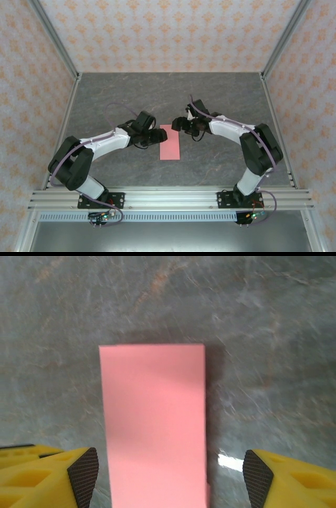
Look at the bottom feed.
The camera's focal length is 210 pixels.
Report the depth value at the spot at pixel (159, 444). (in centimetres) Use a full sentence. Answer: The spot at pixel (159, 444) is at a depth of 15.0 centimetres.
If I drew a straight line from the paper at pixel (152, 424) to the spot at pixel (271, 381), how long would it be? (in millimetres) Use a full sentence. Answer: The vector from the paper at pixel (152, 424) to the spot at pixel (271, 381) has a length of 84 millimetres.
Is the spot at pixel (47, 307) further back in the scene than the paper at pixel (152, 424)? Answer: yes
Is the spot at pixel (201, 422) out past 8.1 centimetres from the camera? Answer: yes
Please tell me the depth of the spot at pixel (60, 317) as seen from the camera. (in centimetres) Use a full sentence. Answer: The spot at pixel (60, 317) is at a depth of 22.4 centimetres.
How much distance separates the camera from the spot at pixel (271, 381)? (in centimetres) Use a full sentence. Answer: In camera coordinates, the spot at pixel (271, 381) has a depth of 11.4 centimetres.
